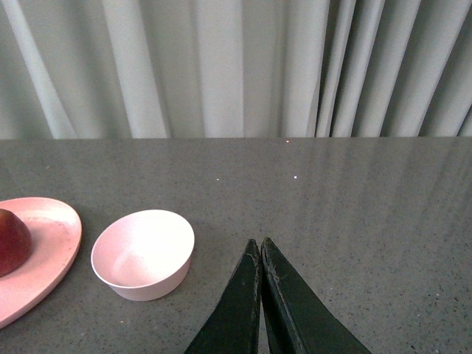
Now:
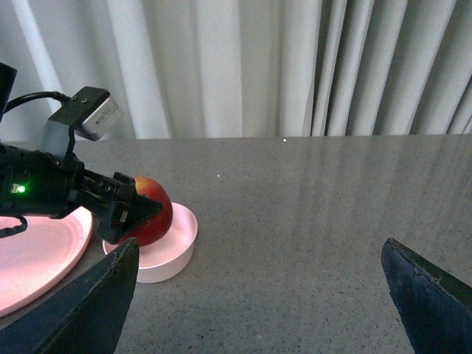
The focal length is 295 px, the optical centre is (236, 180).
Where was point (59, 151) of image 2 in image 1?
moved
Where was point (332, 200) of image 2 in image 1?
[338, 207]
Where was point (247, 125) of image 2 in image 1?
[248, 125]
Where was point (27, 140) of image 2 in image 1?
[18, 138]
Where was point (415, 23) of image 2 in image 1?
[429, 18]
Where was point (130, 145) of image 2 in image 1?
[126, 145]
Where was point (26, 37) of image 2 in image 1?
[14, 30]
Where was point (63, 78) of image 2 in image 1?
[54, 74]
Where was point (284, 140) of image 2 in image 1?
[287, 141]
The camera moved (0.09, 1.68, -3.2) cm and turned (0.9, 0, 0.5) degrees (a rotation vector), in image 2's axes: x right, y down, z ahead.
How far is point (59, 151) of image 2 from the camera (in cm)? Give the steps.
Same point in image 1: it moved, so can't triangulate
Depth ≈ 26.0 cm
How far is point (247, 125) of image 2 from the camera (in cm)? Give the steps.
Same point in image 1: (248, 125)
Lens distortion: small
Corrected for the turn = (248, 125) rotated by (-0.9, 0, -0.5) degrees = (248, 130)
Shift in y = 130 - 125 = 5 px, too small to triangulate
Depth ≈ 72.3 cm
